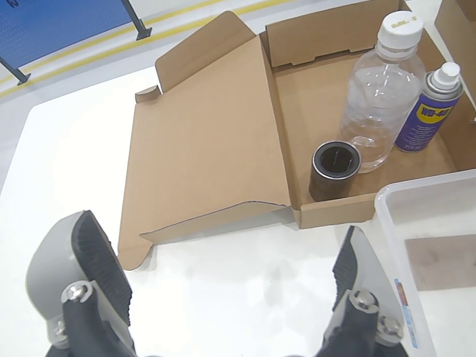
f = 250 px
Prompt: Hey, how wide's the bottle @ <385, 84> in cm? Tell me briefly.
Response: 6.2 cm

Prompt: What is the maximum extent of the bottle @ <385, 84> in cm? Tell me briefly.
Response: Around 12.7 cm, longest side.

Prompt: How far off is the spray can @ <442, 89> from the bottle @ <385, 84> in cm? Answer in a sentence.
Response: I'd say 8.6 cm.

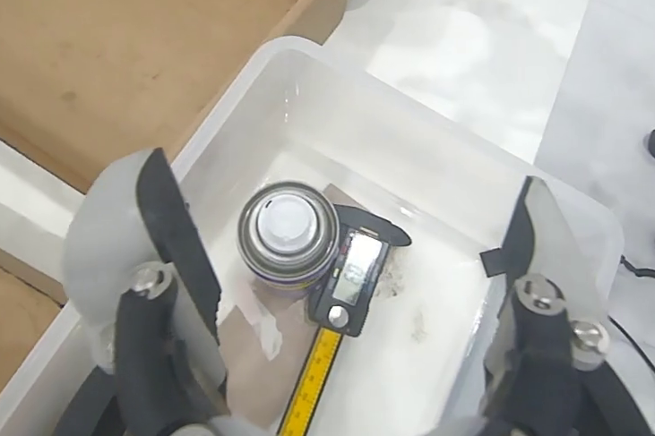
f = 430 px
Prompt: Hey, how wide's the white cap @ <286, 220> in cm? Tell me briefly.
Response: 2.5 cm

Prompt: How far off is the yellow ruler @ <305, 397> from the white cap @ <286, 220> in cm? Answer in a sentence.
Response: I'd say 12.8 cm.

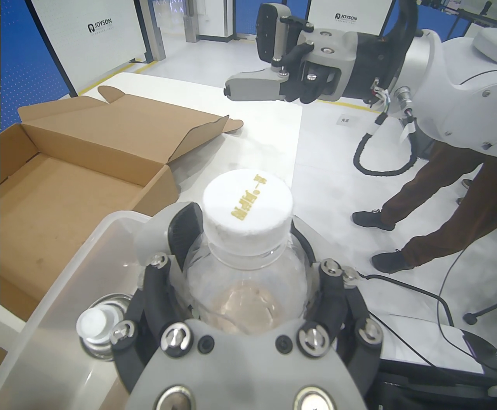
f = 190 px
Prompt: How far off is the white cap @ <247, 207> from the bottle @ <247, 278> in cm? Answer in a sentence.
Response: I'd say 3.6 cm.

